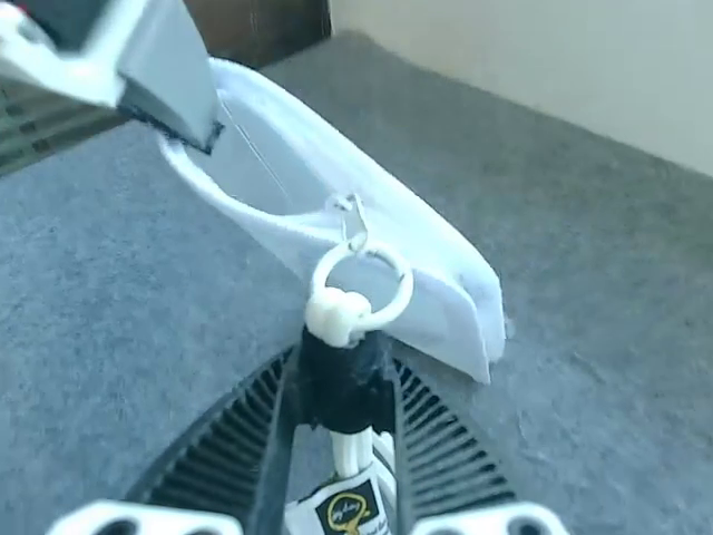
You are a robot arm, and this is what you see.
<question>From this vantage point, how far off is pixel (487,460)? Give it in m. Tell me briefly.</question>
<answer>The distance between the lens and pixel (487,460) is 0.089 m.</answer>
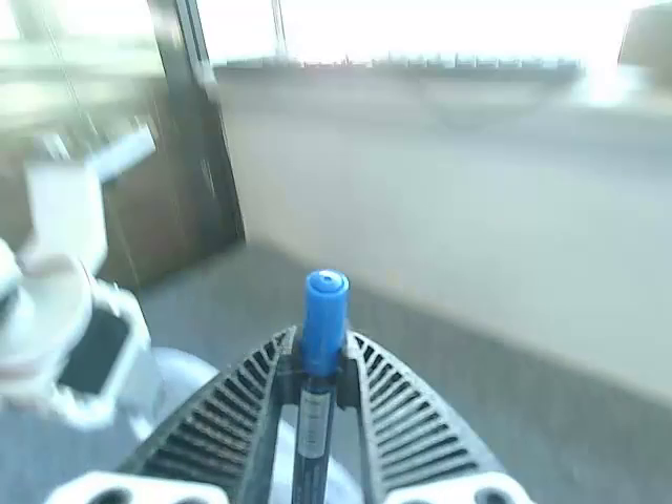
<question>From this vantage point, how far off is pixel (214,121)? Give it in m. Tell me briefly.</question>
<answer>The distance between the lens and pixel (214,121) is 0.775 m.</answer>
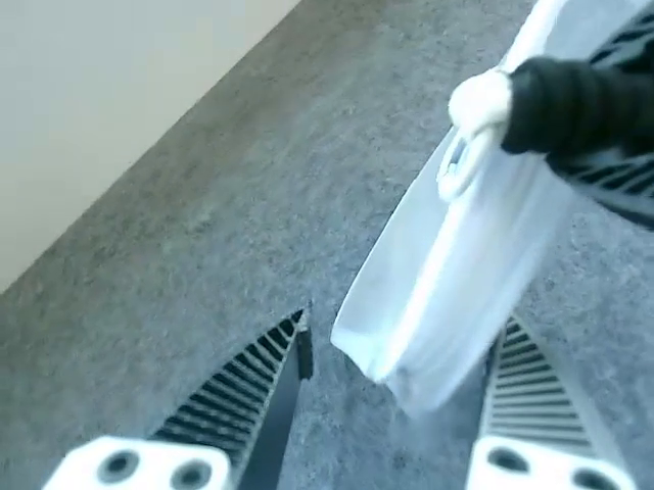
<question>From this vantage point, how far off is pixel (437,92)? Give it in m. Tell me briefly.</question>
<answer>The distance between the lens and pixel (437,92) is 0.364 m.</answer>
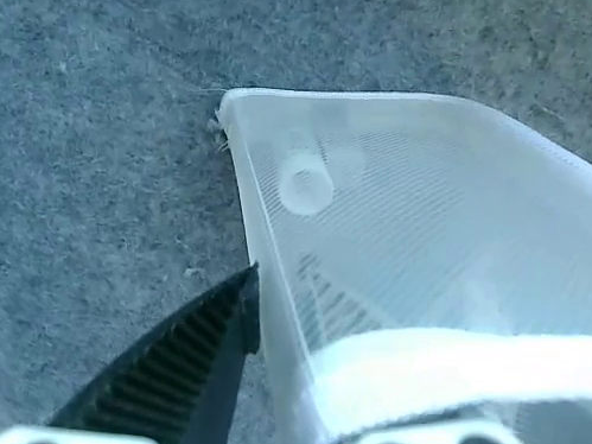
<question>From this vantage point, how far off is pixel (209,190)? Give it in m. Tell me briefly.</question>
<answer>The distance between the lens and pixel (209,190) is 0.273 m.</answer>
